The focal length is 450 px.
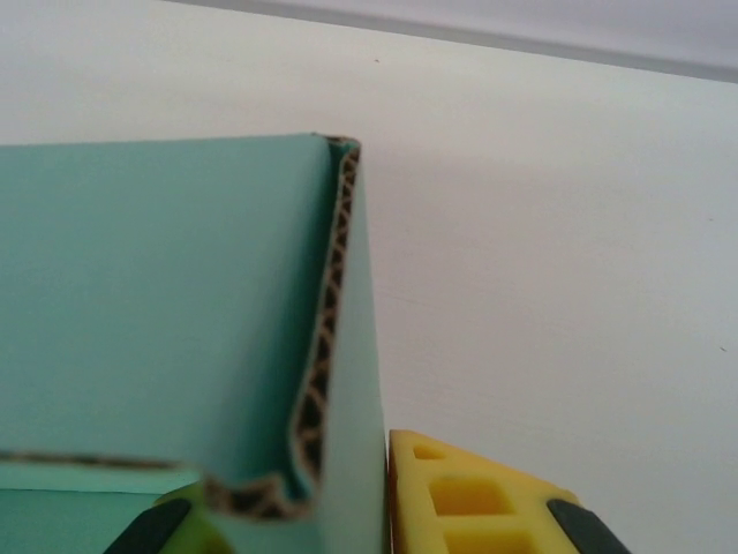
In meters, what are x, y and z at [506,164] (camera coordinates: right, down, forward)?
(0.083, -0.068, 0.274)

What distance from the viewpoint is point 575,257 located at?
24.2cm

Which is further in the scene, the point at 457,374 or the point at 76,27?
the point at 76,27

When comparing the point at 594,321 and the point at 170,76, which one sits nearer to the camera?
the point at 594,321

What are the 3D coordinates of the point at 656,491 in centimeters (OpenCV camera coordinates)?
(12.2, 9.1, 19.0)

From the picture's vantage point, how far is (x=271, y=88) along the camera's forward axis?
1.034 feet

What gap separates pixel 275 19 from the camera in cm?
35.2

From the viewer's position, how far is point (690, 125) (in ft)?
0.925

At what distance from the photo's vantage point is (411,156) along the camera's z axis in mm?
280

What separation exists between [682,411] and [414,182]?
178 millimetres

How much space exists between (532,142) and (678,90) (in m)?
0.112

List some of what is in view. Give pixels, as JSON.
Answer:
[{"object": "box", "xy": [151, 300]}]

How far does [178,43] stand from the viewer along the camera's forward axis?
1.127 ft

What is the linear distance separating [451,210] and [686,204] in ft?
0.439

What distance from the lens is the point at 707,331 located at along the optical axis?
22.0cm

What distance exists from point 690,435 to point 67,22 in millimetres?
506

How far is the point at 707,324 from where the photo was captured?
0.222 m

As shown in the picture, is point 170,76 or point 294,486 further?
point 170,76
